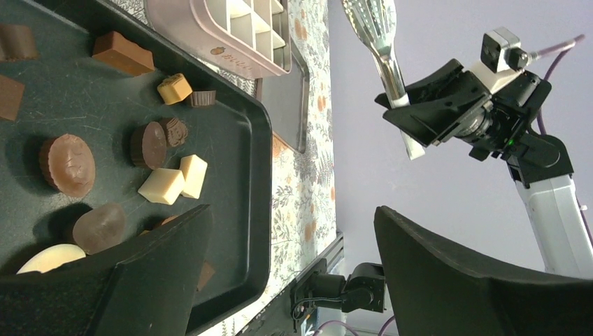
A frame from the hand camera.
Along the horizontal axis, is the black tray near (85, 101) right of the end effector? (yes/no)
no
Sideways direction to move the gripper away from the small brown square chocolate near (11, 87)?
right
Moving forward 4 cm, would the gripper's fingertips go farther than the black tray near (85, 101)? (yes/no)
no
